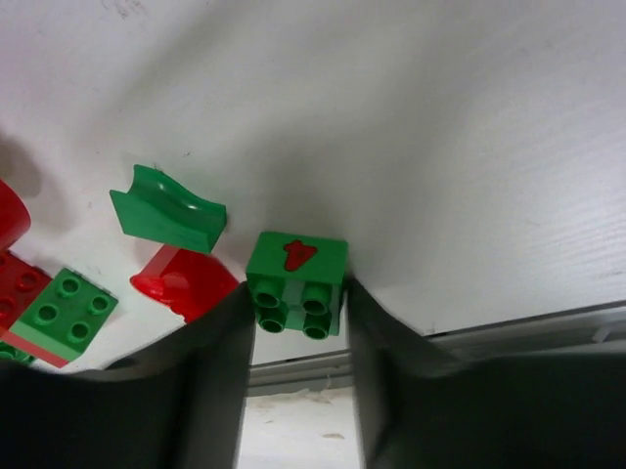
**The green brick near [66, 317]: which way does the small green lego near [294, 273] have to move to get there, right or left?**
left

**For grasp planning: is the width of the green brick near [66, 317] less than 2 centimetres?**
no

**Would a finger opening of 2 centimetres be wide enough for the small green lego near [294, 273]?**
no

